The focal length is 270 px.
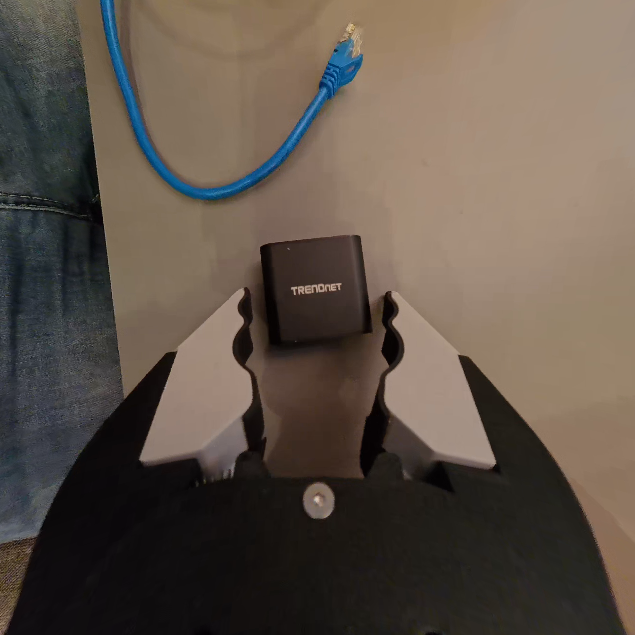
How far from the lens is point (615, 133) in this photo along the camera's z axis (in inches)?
6.32

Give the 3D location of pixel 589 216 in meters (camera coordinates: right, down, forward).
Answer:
(0.160, -0.060, 0.157)

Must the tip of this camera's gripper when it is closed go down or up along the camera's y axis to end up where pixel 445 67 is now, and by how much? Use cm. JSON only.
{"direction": "up", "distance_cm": 13.9}

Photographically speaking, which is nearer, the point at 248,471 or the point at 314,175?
the point at 248,471

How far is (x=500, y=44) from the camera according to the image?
0.539 ft

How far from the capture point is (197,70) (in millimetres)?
162

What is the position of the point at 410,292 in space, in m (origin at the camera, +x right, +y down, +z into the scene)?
(0.054, -0.014, 0.154)

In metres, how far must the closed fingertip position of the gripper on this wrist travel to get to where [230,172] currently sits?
0.09

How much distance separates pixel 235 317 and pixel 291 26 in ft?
0.62

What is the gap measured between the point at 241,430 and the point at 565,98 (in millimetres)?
253

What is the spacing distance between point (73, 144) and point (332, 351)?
0.26 metres

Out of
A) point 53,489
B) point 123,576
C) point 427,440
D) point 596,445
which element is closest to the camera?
point 123,576

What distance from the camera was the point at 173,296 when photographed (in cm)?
15.2

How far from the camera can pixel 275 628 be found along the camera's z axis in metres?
0.04

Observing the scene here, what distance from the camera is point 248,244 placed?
15.5cm

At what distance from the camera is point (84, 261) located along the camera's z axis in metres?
0.20

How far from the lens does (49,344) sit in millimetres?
181

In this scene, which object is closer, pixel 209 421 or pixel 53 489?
pixel 209 421

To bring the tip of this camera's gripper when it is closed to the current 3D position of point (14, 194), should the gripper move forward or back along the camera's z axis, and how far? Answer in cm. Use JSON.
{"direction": "forward", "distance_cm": 3.5}

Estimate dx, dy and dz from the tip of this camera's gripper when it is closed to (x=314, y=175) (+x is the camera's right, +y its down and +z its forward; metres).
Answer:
(-0.002, -0.070, 0.006)

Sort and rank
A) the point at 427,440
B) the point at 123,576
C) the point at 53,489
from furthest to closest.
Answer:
the point at 53,489, the point at 427,440, the point at 123,576

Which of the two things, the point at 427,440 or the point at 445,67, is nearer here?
the point at 427,440

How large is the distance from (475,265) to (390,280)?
0.164 feet

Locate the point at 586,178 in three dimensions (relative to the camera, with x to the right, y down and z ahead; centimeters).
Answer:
(16.0, -8.3, 15.9)

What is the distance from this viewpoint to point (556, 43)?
0.540ft

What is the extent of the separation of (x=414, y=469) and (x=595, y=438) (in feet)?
0.51

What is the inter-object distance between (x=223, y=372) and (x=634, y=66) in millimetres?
293
